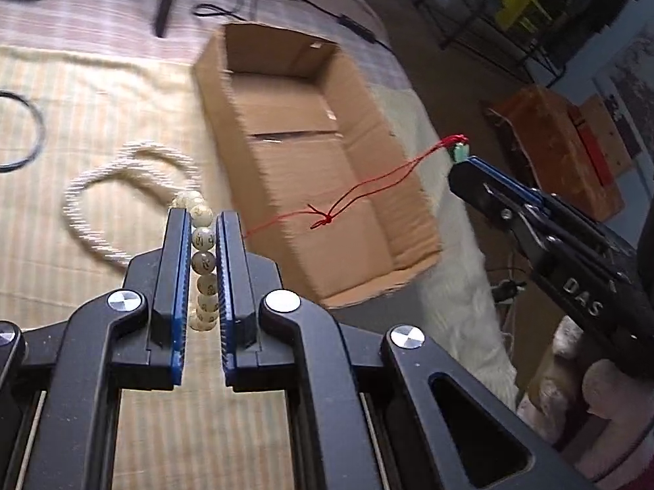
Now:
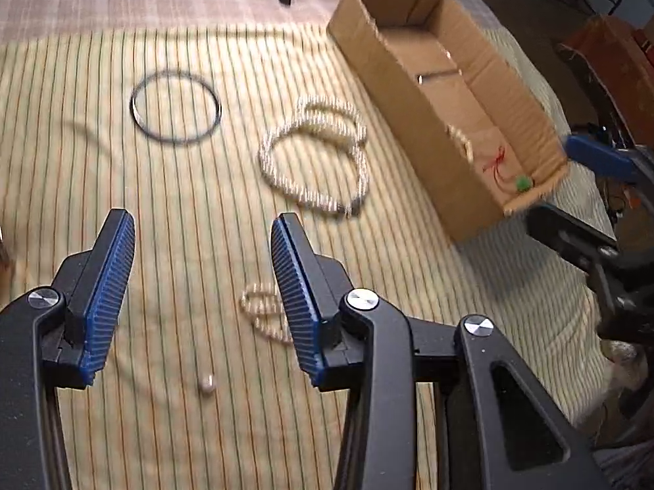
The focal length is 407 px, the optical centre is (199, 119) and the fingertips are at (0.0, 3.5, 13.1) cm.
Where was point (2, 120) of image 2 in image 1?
out of view
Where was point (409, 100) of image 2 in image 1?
[244, 162]
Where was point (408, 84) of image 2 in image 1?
[243, 144]
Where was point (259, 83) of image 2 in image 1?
[93, 117]
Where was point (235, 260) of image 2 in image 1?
[17, 296]
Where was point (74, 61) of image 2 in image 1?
out of view
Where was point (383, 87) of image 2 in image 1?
[226, 142]
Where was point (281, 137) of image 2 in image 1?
[98, 179]
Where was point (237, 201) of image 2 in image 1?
[32, 238]
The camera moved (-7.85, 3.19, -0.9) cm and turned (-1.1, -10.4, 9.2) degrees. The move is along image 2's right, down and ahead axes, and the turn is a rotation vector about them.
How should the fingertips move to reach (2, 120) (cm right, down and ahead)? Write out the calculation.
Same point in image 1: out of view, so can't triangulate
Estimated depth: about 28.3 cm
Right of the camera: about -14.9 cm
Down from the camera: about 0.0 cm
From the fingertips = (right, down, depth) - fingertips = (-14.9, 0.0, 28.3) - (0.0, 3.5, 13.1) = (-14.9, -3.5, 15.2) cm
Between the fingers? no
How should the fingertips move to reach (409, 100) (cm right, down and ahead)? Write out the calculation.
Same point in image 1: (244, 162)
Lens distortion: too large to triangulate
Estimated depth: about 30.1 cm
Right of the camera: about 17.2 cm
Down from the camera: about -1.5 cm
From the fingertips = (right, down, depth) - fingertips = (17.2, -1.5, 30.1) - (0.0, 3.5, 13.1) = (17.2, -5.0, 17.0) cm
Between the fingers? no
